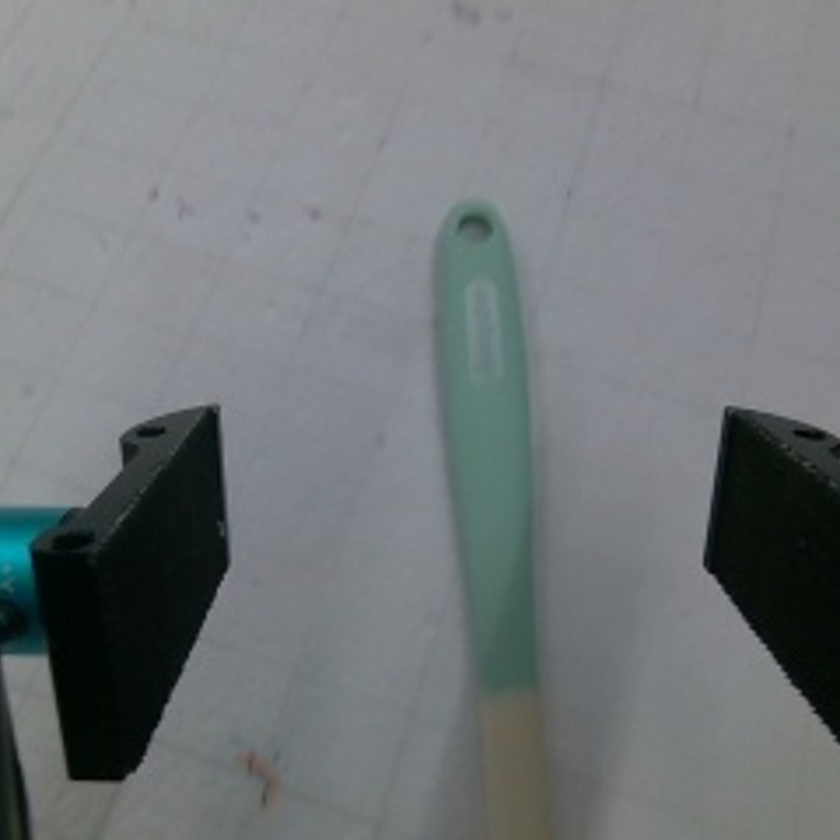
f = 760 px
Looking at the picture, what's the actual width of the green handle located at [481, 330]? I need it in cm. I'd say 1.6 centimetres.
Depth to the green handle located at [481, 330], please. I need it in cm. Roughly 16.3 centimetres.
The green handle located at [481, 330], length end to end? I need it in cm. 10.5 centimetres, roughly.
